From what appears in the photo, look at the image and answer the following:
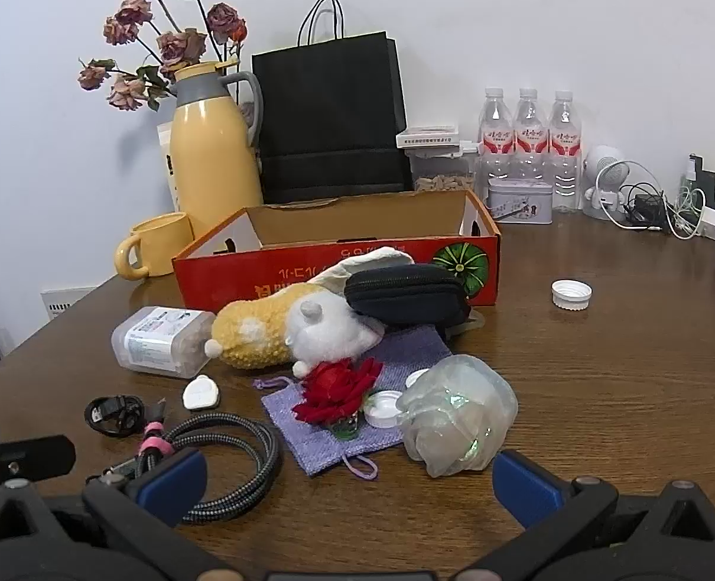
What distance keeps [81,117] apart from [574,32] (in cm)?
113.2

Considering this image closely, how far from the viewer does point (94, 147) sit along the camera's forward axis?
0.945 meters

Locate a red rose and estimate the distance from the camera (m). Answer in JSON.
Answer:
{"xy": [335, 389], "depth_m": 0.252}

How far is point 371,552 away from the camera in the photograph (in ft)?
0.598

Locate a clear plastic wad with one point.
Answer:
(460, 415)

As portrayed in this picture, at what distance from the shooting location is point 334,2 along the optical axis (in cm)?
70.0

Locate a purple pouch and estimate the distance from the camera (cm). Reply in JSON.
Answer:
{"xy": [318, 443], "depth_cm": 24.6}

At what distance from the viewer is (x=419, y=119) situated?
0.770 metres

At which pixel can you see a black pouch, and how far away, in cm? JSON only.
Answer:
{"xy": [406, 294], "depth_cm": 26.4}

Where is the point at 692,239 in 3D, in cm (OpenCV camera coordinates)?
(55.2, -10.5, 57.1)

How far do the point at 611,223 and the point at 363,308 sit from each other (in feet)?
1.933

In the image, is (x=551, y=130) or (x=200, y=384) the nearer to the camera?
(x=200, y=384)

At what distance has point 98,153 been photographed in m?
0.950

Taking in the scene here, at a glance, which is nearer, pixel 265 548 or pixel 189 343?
pixel 265 548

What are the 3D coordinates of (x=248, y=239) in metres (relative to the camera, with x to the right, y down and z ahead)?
(-0.154, -0.074, 0.612)

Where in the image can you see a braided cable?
[226,454]

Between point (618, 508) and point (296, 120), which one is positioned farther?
point (296, 120)

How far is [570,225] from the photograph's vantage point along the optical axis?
0.646 m

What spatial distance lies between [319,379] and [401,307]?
0.220ft

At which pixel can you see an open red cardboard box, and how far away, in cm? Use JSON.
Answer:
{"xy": [286, 260], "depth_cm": 41.2}

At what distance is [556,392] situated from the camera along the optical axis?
0.280 metres

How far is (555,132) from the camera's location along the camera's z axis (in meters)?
0.676

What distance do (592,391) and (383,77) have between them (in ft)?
1.856
